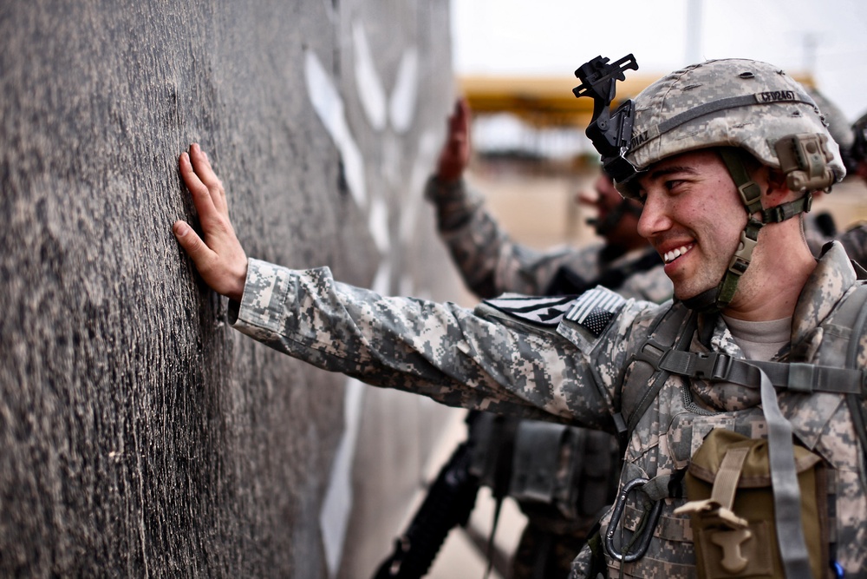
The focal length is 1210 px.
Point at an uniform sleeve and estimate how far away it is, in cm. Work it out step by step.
Location: (430, 346)
Opposite edges: (236, 305), (610, 391)
Size in pixels = sqrt((610 - 236)^2 + (391 - 305)^2) = 384 px
True size ≈ 47.5 cm
Depth = focal length * true size / size in pixels = 1210 * 47.5 / 384 = 149.7 cm
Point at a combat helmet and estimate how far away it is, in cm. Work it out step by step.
Location: (721, 125)
Opposite edges: (576, 88), (841, 177)
Size in pixels = sqrt((841 - 576)^2 + (177 - 88)^2) = 280 px
True size ≈ 32.8 cm
Depth = focal length * true size / size in pixels = 1210 * 32.8 / 280 = 141.7 cm
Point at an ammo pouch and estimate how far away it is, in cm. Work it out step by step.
Location: (563, 474)
Opposite edges: (516, 431), (601, 508)
Size in pixels = sqrt((601 - 516)^2 + (508 - 431)^2) = 115 px
True size ≈ 19.4 cm
Depth = focal length * true size / size in pixels = 1210 * 19.4 / 115 = 204.1 cm
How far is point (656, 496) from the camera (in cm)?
138.3
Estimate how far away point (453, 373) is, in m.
1.495
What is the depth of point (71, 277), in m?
1.163
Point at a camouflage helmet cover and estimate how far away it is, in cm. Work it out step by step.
Location: (723, 114)
Opposite edges: (635, 117), (818, 110)
Size in pixels = sqrt((818 - 635)^2 + (117 - 110)^2) = 183 px
True size ≈ 21.6 cm
Depth = focal length * true size / size in pixels = 1210 * 21.6 / 183 = 142.8 cm
